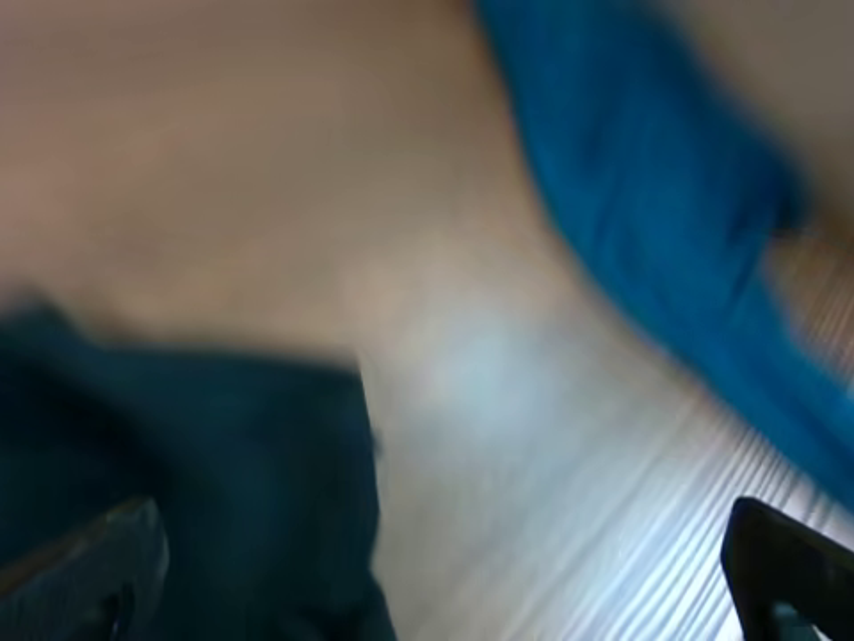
Which way, left or right, should the blue garment @ <668, 184> be dragged across the image to reach the cloth @ <43, 426>?

Left.

In the image, is the cloth @ <43, 426> up or down from the blue garment @ <668, 184>?

Down.

Is the blue garment @ <668, 184> farther from the camera or closer to it than the cloth @ <43, 426>?

Farther.

